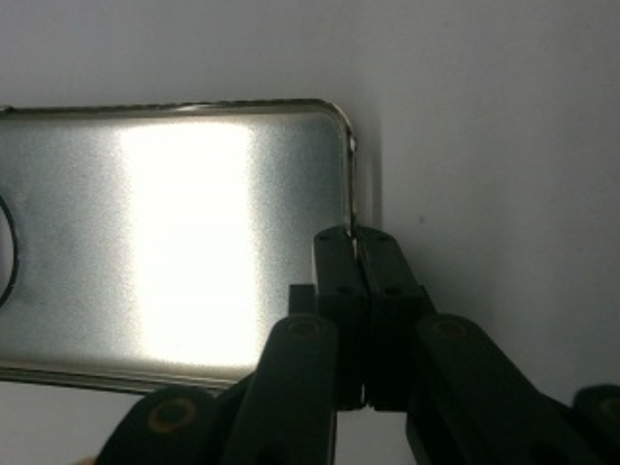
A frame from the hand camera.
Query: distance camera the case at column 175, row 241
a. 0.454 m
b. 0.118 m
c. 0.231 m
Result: b
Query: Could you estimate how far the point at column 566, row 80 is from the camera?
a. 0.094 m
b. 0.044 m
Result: a
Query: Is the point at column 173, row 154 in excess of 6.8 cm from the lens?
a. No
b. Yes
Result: b
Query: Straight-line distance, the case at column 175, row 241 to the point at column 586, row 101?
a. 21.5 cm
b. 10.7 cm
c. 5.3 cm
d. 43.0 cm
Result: b
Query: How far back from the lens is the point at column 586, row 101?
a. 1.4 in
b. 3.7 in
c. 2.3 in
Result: b
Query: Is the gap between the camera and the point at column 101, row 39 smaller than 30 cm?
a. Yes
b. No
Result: a
